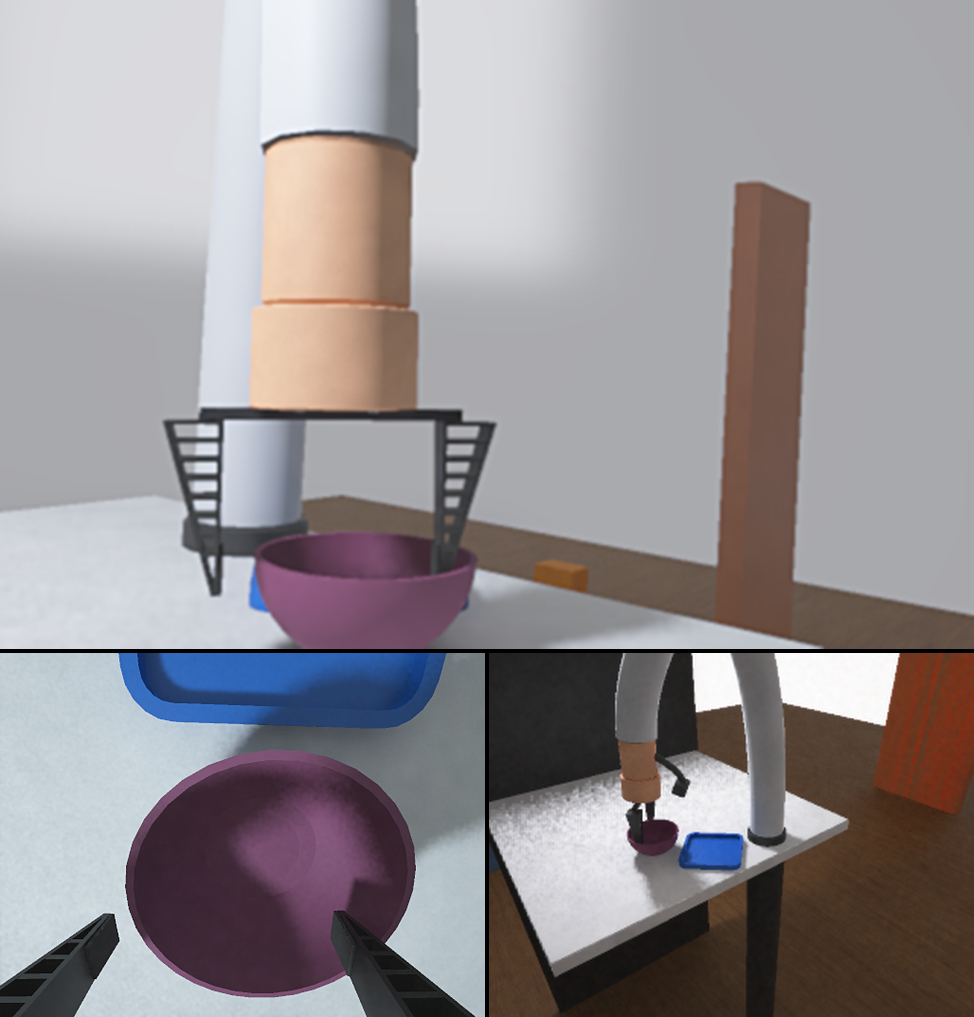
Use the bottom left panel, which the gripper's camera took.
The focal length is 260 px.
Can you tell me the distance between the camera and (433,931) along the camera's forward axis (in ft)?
0.57

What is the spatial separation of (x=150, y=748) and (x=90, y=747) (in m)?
0.03

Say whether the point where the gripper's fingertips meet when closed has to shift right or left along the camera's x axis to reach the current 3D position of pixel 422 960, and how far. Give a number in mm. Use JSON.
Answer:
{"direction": "right", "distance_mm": 133}

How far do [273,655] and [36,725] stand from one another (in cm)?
10.9

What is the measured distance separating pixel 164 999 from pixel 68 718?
187mm

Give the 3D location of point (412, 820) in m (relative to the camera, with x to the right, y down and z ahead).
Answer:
(0.092, -0.008, 0.142)

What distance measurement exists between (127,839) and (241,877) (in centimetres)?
6.5

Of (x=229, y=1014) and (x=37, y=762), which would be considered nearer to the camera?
(x=37, y=762)

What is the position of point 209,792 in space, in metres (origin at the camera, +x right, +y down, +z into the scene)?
(-0.014, -0.019, 0.113)

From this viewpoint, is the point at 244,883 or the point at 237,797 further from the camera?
the point at 244,883

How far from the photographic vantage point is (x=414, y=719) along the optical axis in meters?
0.12

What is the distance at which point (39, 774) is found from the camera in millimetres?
127

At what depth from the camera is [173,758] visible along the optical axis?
12.6 cm

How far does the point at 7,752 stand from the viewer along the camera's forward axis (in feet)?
0.40

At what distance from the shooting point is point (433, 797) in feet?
0.45

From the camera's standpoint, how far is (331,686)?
0.374ft

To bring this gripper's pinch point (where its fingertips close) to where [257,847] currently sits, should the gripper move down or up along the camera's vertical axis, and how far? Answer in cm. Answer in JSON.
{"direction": "up", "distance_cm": 3.5}

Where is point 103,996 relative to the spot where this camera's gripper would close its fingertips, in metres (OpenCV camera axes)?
(-0.090, 0.073, 0.065)

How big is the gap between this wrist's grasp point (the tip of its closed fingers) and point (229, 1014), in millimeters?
121

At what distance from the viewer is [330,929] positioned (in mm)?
134

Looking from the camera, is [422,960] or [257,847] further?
[422,960]

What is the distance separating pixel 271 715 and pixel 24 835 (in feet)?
0.46

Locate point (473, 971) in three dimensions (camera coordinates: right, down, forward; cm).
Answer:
(16.7, 9.9, 18.9)

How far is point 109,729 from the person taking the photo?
0.12 meters

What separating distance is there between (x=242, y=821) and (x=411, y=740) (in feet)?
0.30
